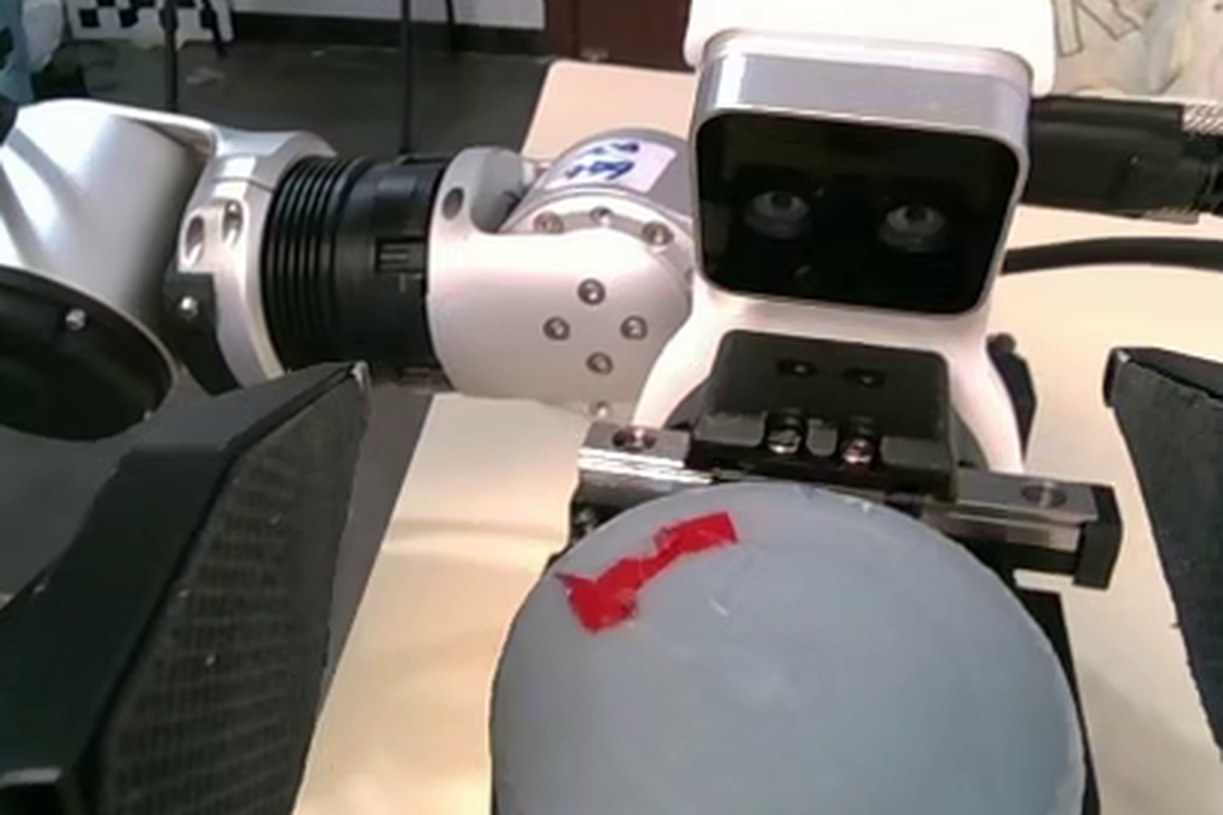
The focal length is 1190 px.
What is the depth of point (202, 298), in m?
0.26
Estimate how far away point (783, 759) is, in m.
0.08
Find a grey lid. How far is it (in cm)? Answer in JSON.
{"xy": [786, 783], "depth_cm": 8.1}
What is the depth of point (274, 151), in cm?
27.2
